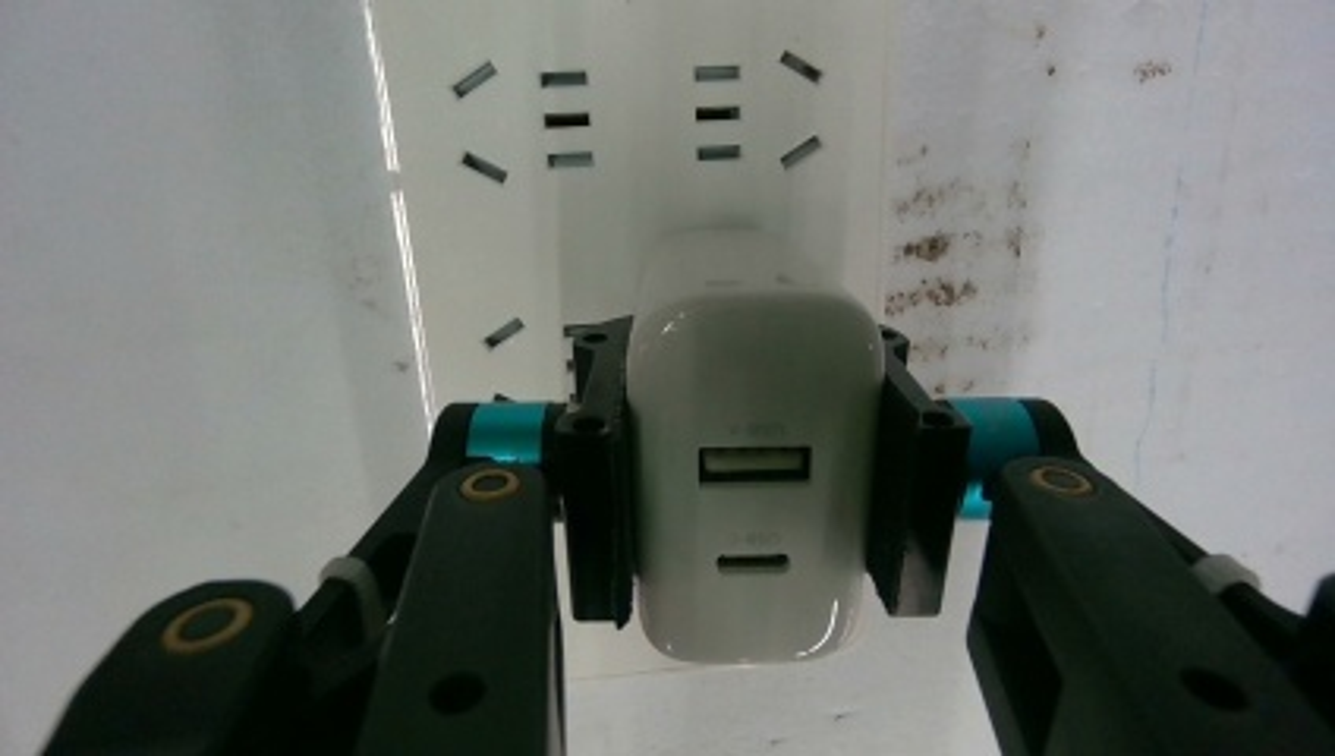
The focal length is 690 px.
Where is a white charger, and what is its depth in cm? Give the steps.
Position in the image: (757, 354)
Opposite edges: (637, 445), (873, 445)
Apparent span = 873 − 637 = 236 px
Physical span ≈ 3.0 cm
Distance from the camera = focal length × physical span / apparent span = 690 × 3.0 / 236 = 8.8 cm
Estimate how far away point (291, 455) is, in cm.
15.4
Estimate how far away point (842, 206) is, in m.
0.120
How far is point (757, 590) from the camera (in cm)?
9.2
